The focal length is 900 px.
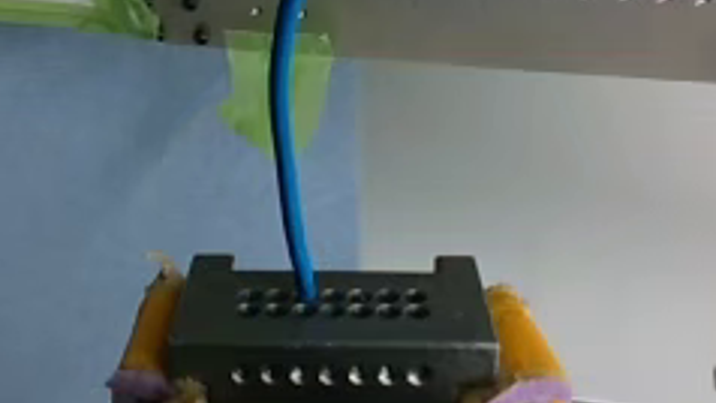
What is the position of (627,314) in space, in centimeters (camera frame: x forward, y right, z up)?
(94.4, 27.5, -11.5)

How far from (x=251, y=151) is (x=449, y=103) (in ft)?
1.143

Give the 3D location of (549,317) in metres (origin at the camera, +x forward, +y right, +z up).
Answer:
(0.939, 0.195, -0.118)

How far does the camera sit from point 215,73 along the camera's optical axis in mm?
741

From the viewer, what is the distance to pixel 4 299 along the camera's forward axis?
84.4cm

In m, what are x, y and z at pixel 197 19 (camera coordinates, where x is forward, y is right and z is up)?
(0.578, -0.104, 0.118)

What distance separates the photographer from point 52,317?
85.7 cm

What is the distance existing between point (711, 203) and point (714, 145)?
78 mm

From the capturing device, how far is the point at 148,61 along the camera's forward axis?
2.405 feet

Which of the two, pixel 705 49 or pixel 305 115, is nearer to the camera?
pixel 705 49

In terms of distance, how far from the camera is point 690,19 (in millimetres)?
515

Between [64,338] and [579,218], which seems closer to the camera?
[64,338]

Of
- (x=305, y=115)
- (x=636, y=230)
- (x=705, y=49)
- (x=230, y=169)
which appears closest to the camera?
(x=705, y=49)

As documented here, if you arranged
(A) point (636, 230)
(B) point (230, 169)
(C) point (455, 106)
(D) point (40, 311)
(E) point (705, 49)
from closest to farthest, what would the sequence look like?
(E) point (705, 49) → (B) point (230, 169) → (D) point (40, 311) → (A) point (636, 230) → (C) point (455, 106)

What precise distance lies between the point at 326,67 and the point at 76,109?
27.1cm

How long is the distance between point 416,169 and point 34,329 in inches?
17.39

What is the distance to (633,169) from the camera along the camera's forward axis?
3.337ft

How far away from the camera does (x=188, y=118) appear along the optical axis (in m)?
0.762

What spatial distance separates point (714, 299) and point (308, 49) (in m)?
0.573

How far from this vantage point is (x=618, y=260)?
3.174ft

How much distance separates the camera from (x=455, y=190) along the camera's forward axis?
101.8 centimetres

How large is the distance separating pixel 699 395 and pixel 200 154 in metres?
0.536

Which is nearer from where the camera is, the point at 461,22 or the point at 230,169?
the point at 461,22
